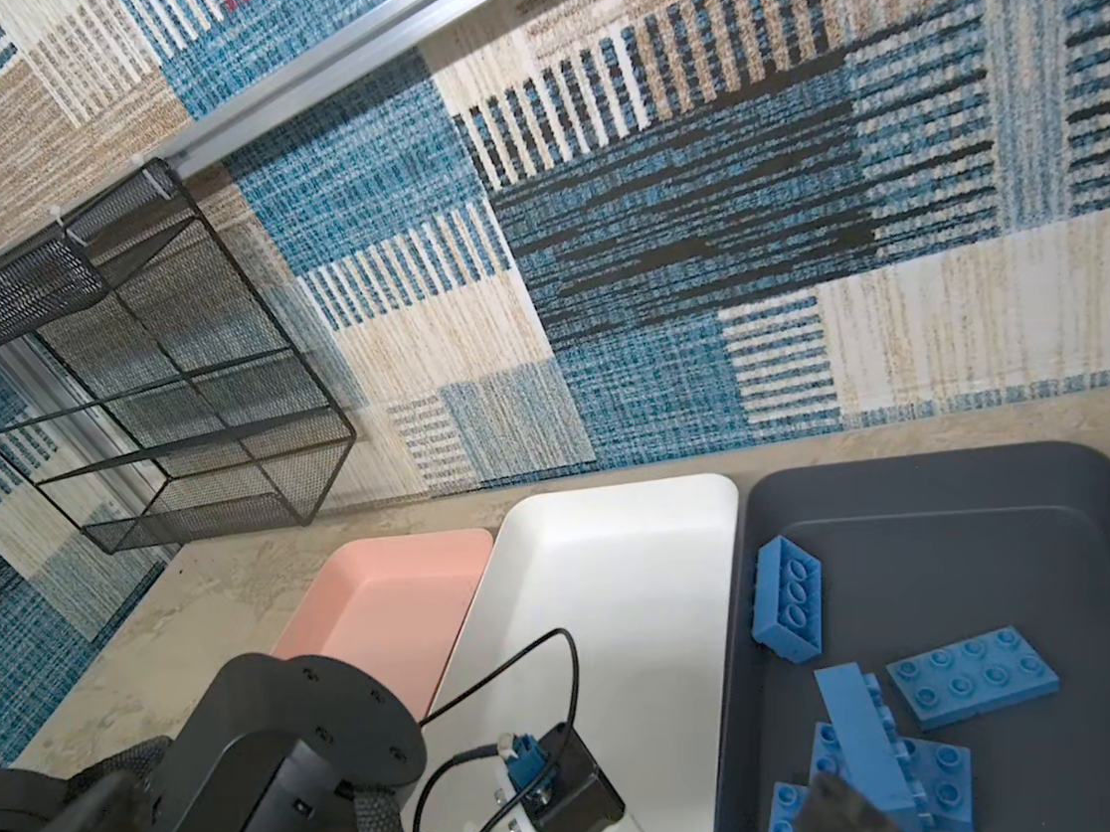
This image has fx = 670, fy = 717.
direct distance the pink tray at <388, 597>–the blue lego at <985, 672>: 17.2 inches
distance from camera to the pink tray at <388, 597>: 24.2 inches
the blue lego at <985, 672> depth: 12.9 inches
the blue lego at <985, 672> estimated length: 2.5 inches
